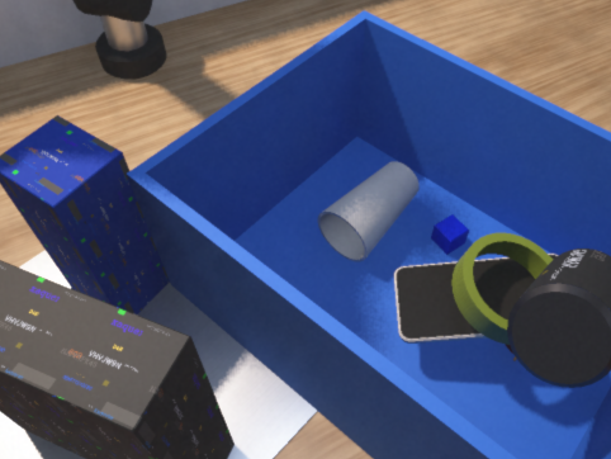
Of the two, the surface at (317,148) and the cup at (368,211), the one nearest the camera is the cup at (368,211).
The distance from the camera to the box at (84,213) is 44.3cm.
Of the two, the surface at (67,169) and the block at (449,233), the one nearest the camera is the surface at (67,169).
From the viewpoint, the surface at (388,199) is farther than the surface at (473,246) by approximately 10.4cm.
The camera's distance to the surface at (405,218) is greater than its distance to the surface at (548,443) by 14.6cm.
